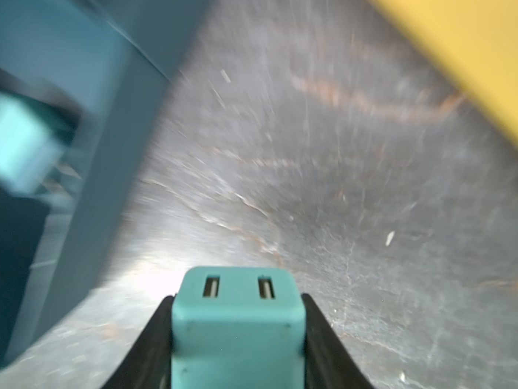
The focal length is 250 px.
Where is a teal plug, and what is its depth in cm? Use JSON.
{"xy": [237, 308], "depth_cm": 7.4}
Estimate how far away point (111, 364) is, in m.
0.171
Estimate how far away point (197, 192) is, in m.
0.167
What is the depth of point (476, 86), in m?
0.151
